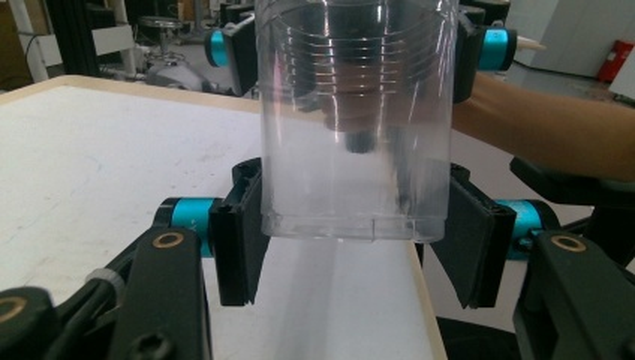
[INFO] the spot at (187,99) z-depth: 541 millimeters.
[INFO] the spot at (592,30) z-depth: 3867 millimeters.
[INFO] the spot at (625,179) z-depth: 312 millimeters.
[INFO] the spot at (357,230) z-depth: 84 millimeters.
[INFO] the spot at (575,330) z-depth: 53 millimeters.
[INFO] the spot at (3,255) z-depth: 224 millimeters.
